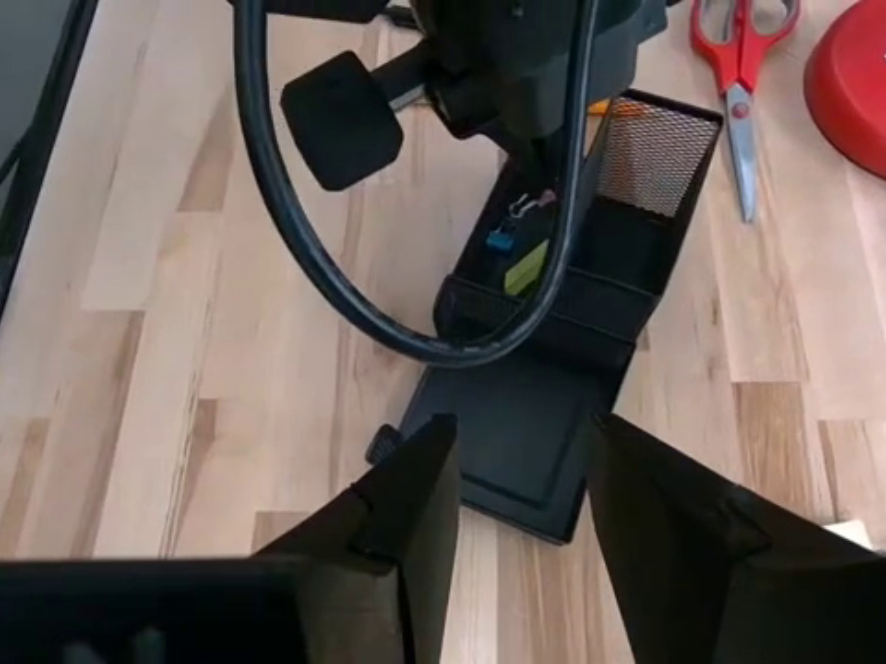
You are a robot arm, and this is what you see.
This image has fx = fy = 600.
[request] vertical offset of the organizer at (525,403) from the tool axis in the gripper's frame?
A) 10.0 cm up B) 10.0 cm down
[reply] B) 10.0 cm down
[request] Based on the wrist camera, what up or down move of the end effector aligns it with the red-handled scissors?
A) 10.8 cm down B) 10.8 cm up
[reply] B) 10.8 cm up
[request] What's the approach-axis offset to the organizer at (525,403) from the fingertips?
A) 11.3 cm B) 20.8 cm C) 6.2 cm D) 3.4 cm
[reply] B) 20.8 cm
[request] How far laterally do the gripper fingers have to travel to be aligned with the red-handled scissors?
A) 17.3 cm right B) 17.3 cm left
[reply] A) 17.3 cm right
